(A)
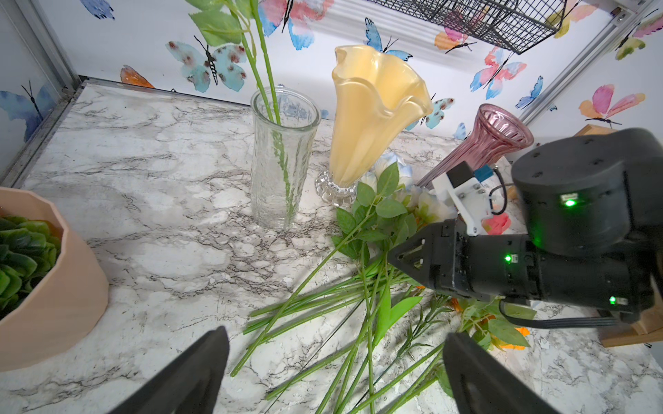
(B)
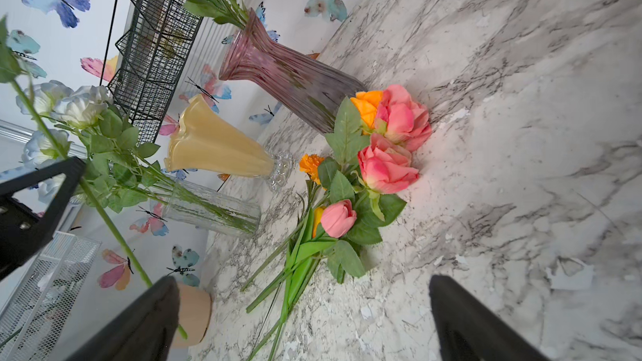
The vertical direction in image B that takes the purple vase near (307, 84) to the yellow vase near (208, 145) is down.
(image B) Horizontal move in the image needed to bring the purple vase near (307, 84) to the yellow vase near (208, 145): left.
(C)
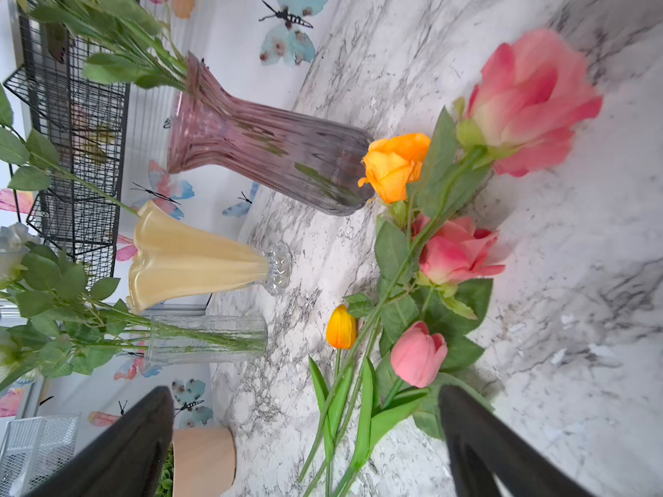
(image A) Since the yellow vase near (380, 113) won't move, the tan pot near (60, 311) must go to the right in the image to meet it.
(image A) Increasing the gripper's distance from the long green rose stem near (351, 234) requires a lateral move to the left.
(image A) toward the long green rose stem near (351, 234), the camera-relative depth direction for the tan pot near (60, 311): farther
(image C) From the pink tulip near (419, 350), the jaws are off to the left as seen in the photo.
